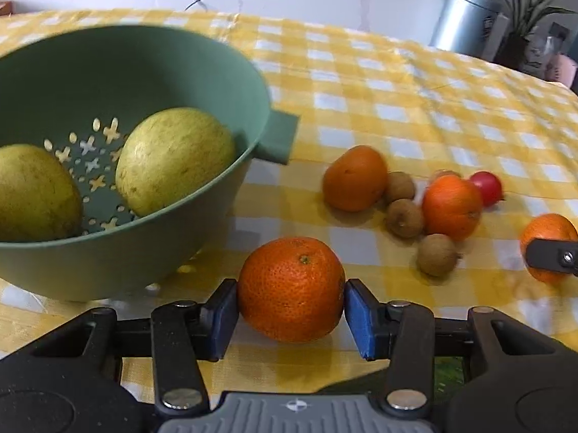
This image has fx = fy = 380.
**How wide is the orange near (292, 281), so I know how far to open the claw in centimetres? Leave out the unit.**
4.0

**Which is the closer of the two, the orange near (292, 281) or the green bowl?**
orange

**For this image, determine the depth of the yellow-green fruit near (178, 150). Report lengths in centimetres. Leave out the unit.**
17.8

